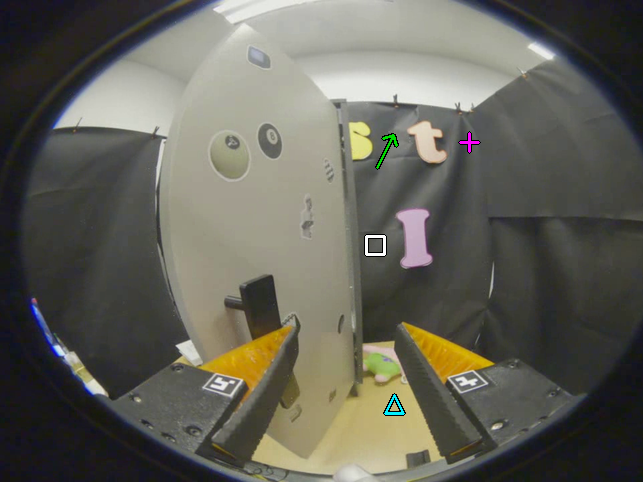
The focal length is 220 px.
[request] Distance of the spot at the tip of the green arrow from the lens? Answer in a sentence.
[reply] The spot at the tip of the green arrow sits 931 millimeters from the camera.
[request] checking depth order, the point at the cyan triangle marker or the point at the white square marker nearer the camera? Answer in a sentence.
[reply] Of the point at the white square marker and the point at the cyan triangle marker, the one nearer the lens is the point at the cyan triangle marker.
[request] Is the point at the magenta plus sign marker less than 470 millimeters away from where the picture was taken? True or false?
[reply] false
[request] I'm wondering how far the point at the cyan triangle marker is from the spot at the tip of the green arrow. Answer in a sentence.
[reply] Going straight from the spot at the tip of the green arrow to the point at the cyan triangle marker covers 1281 millimeters.
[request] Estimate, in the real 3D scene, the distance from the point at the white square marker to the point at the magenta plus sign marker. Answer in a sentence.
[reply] A string stretched from the point at the white square marker to the point at the magenta plus sign marker would measure 841 millimeters.
